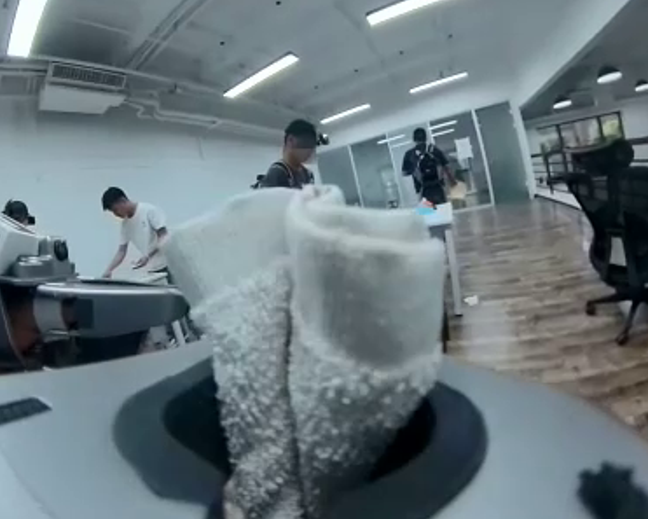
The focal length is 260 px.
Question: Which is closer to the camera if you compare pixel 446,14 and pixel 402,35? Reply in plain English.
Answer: Pixel 446,14 is closest.

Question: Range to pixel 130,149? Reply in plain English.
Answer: It's roughly 2.97 m from the lens.

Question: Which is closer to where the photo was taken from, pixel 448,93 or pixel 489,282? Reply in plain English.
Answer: The closer one is pixel 489,282.

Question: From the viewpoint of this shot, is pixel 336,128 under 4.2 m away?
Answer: no

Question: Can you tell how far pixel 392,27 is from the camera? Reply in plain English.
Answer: Estimated at 3.25 m.

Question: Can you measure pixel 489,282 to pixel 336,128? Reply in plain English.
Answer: Somewhere around 4.87 m.

